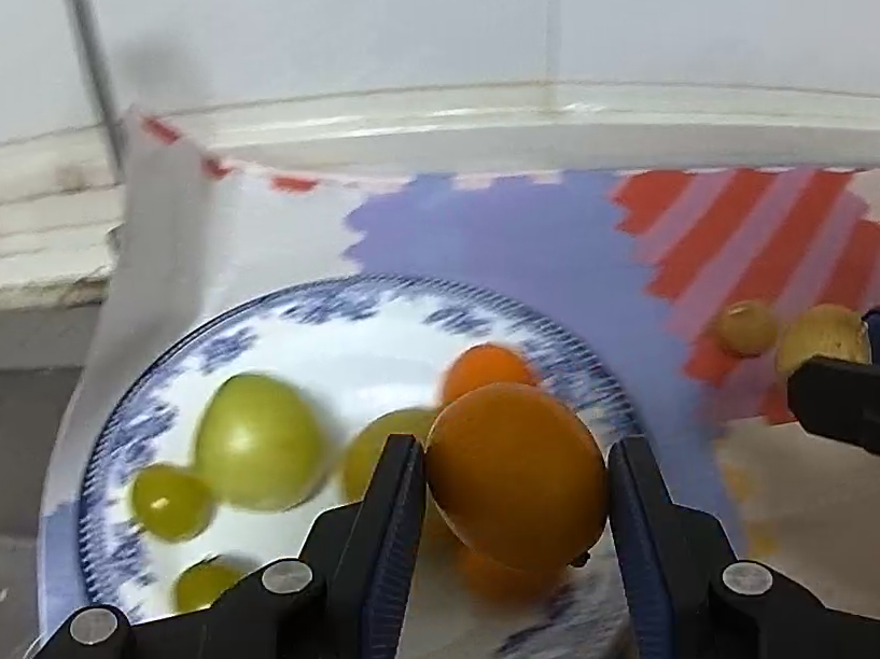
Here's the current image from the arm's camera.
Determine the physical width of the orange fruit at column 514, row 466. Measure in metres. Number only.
0.031

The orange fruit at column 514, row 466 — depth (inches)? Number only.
4.5

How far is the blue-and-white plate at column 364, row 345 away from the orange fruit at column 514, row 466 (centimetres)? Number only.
18.9

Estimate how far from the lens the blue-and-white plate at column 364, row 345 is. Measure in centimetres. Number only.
29.0

